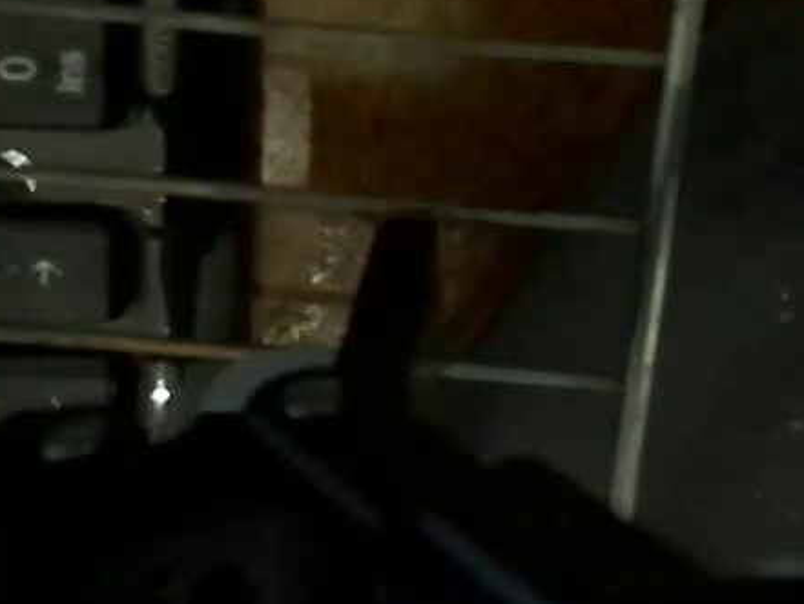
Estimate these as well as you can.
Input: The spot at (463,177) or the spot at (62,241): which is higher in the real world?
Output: It's the spot at (62,241).
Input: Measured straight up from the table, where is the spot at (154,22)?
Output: Its height is 0.7 inches.
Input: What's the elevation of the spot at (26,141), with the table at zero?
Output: Its height is 0.7 inches.
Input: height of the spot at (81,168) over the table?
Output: It's 0.7 inches up.
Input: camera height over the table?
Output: The camera is at 7.5 inches.
